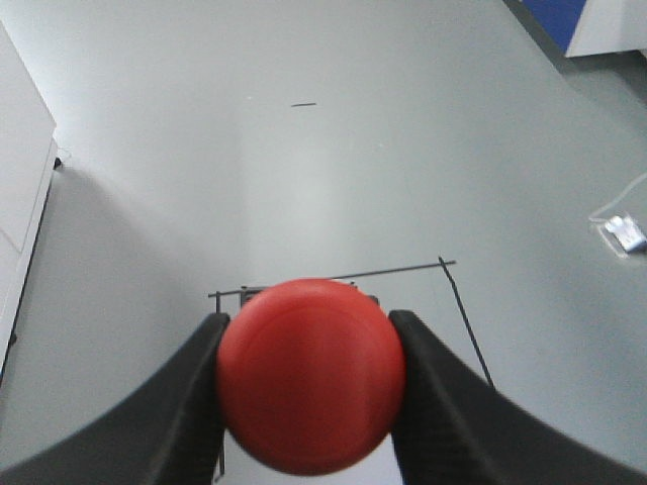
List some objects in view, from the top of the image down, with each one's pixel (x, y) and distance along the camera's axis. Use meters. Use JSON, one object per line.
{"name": "white panel", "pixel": [604, 25], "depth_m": 1.700}
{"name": "blue and white box", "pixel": [579, 27], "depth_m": 1.701}

